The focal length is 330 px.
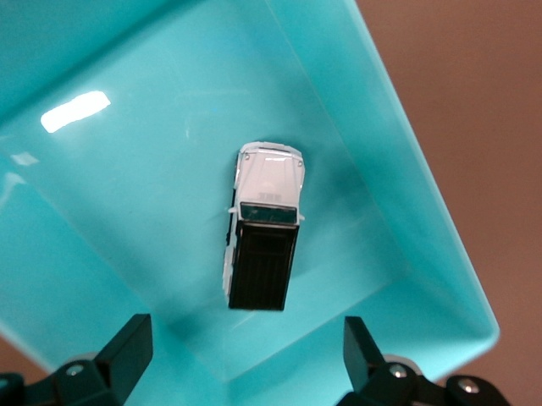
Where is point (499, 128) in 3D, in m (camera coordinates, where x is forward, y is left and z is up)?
(0.290, -0.202, 0.068)

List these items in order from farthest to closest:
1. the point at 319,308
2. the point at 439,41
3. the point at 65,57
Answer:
the point at 319,308
the point at 439,41
the point at 65,57

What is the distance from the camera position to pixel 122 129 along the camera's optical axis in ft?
0.80

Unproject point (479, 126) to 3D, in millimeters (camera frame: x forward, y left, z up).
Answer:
(286, -182, 69)

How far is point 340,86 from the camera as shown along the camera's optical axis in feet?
0.70

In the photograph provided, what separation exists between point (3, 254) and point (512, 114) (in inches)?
15.79

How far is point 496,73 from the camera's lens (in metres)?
0.28

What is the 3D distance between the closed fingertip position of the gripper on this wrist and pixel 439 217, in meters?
0.13

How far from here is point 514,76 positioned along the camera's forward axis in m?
0.28

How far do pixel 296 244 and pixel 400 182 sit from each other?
0.11m

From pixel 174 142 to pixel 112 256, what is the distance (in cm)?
10.9

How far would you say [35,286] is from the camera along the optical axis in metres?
0.20

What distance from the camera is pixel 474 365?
1.227 feet

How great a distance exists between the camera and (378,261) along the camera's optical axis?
1.025ft

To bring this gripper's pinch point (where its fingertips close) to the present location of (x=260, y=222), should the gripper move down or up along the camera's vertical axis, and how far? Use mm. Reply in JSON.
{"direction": "up", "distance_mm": 47}

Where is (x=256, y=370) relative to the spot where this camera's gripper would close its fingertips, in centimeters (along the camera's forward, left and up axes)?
(15.9, 0.6, -10.5)

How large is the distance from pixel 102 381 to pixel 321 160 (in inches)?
8.54

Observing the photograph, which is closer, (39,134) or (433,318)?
(39,134)

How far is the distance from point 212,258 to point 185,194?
2.41 inches

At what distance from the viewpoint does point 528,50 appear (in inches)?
10.73

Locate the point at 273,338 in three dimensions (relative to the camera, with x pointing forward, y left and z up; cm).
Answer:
(32.1, 0.0, -13.2)

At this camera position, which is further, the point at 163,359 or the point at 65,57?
the point at 163,359

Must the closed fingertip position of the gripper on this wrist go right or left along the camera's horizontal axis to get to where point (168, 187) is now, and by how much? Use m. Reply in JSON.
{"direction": "left", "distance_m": 0.072}

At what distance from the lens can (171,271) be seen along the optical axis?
28.3 centimetres

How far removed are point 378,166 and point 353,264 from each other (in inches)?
4.36

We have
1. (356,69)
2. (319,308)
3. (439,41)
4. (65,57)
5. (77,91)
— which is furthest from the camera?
(319,308)

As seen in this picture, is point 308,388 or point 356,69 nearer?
point 356,69
